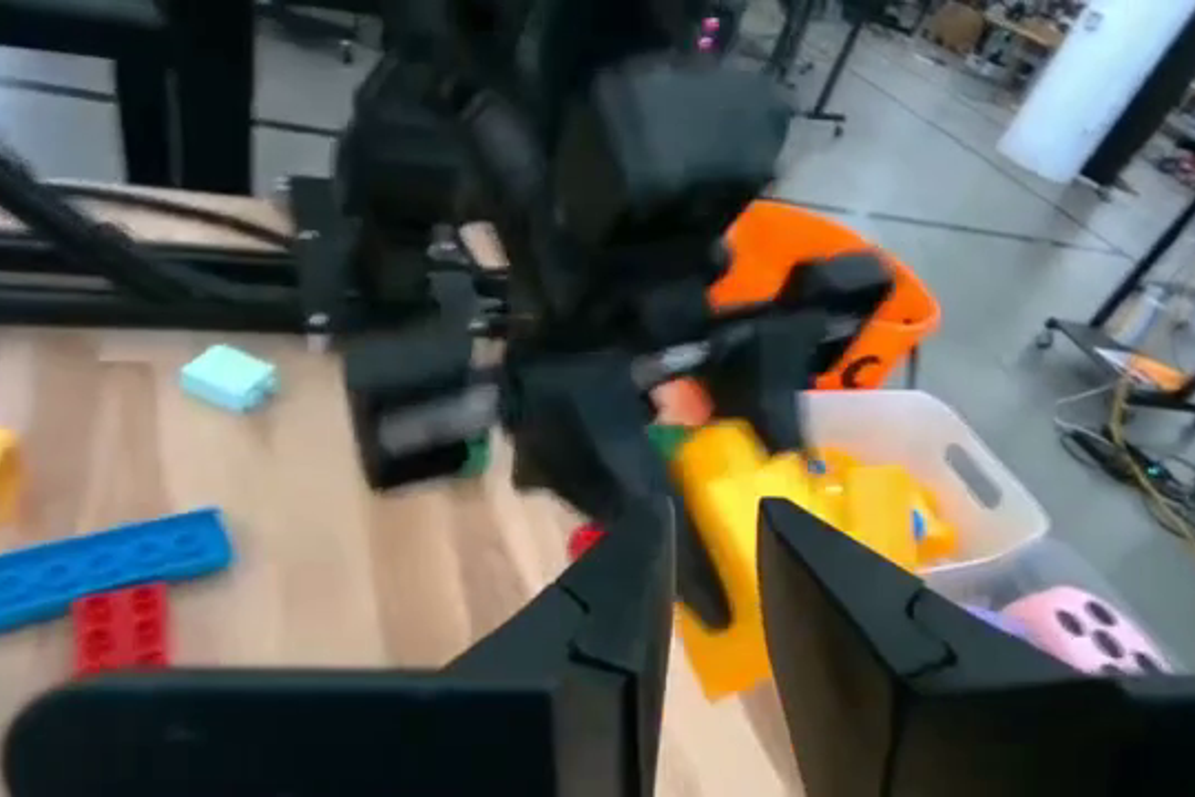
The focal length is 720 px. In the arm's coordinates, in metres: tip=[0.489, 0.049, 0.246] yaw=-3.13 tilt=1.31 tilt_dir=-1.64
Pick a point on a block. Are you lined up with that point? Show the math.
Block: at (729, 521)
Where the gripper would land if it went straight down: below the image
Gap right in the image ~ 0.029 m
Gap up in the image ~ 0.062 m
Image right, in the arm's axes = (cos(yaw), sin(yaw)) = (cos(-3.13), sin(-3.13)) = (-1.000, -0.012)
Image up, in the arm's axes = (-sin(yaw), cos(yaw)) = (0.012, -1.000)
Move = gap right * image right + gap up * image up = 0.029 * (-1.000, -0.012) + 0.062 * (0.012, -1.000) = (-0.028, -0.062) m
Target = tip + move = (0.489, 0.049) + (-0.028, -0.062) = (0.461, -0.013) m
Length of the move = sqrt((-0.028)**2 + (-0.062)**2) = 0.068 m
Lined up (within 0.02 m)? 0.068 >= 0.02, so no
